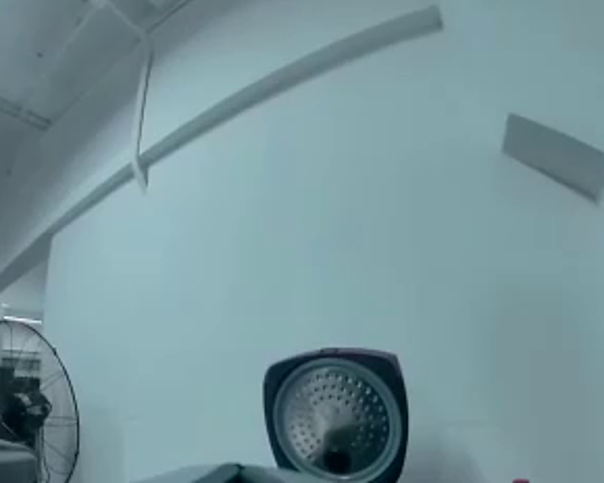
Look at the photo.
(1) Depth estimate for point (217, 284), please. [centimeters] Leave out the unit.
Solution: 93
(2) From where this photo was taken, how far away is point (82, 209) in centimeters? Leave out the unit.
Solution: 152
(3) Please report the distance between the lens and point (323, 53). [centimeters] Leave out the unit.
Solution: 99
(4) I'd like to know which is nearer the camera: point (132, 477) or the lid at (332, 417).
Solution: lid at (332, 417)
